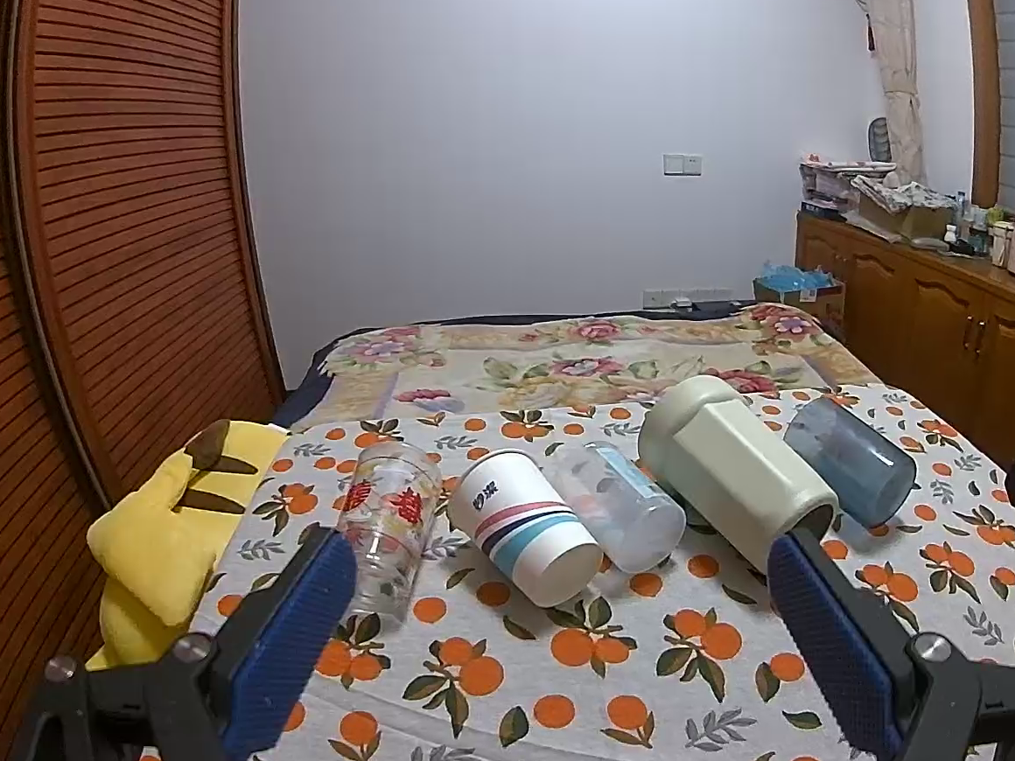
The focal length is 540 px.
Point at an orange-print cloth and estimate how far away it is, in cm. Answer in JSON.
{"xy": [633, 752], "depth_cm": 21.5}
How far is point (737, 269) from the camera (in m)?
2.377
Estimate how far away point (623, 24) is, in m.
1.848
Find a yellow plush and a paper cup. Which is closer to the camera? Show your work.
Yellow plush: pixel (157, 547), depth ≈ 41.4 cm
Paper cup: pixel (507, 507), depth ≈ 30.9 cm
Comparison: 30.9 < 41.4
Closer to the camera: paper cup
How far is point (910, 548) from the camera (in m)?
0.326
